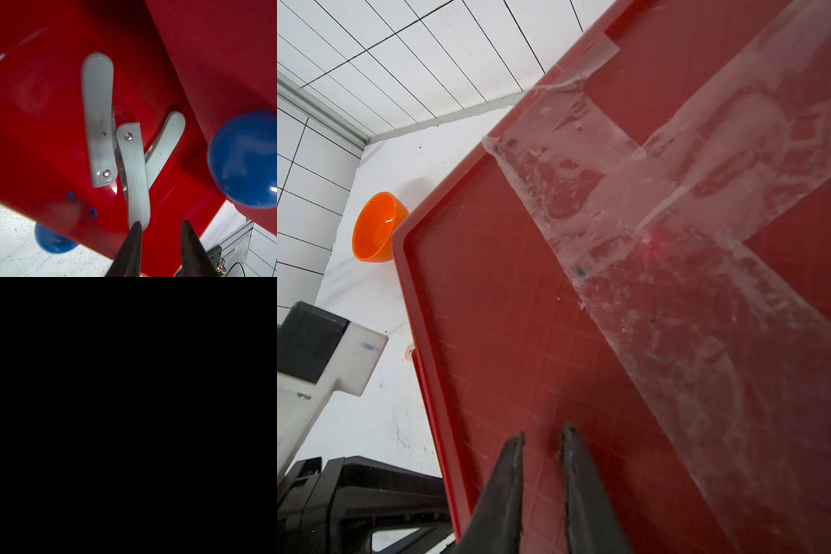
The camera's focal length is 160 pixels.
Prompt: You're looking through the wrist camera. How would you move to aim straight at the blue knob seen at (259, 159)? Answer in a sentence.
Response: Go 0.030 m to the right and 0.063 m up.

